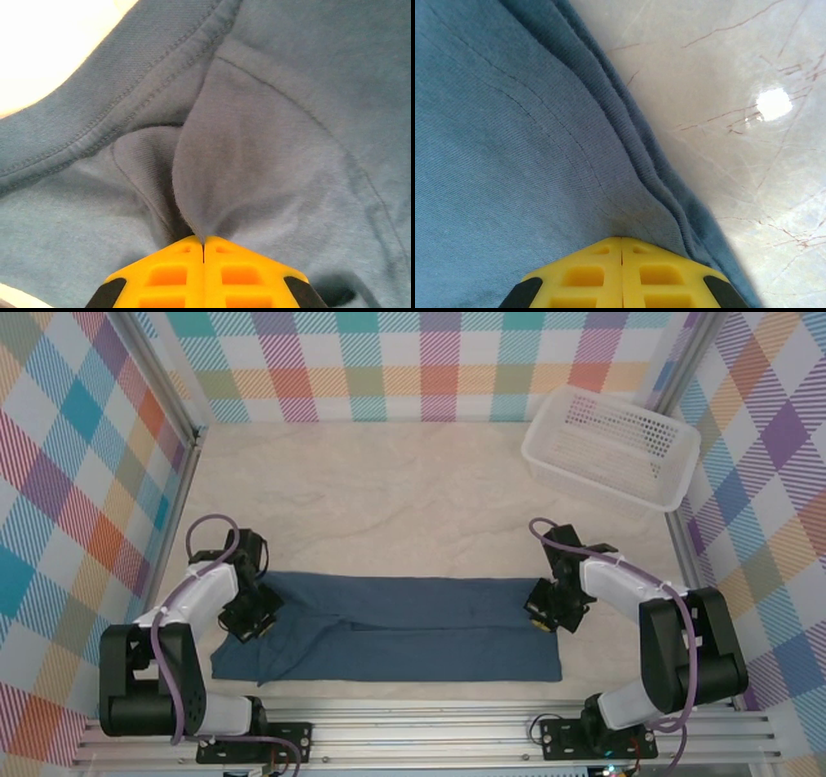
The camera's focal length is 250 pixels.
Right or left: which way to slide the gripper toward the t-shirt at (511, 128)?

left

Quick one: depth of the t-shirt at (511, 128)? Use m. Number only.

0.068

